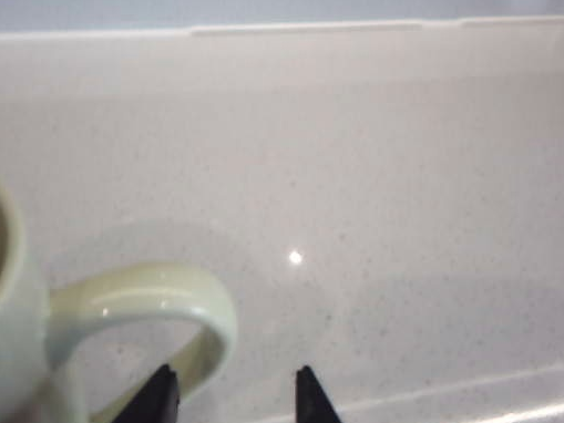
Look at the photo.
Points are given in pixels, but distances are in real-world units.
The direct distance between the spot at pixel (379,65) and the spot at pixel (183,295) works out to 30 cm.
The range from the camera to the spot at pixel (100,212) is 23 cm.
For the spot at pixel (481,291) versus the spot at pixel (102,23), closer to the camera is the spot at pixel (481,291).
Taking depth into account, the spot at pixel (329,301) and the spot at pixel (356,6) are 29 cm apart.
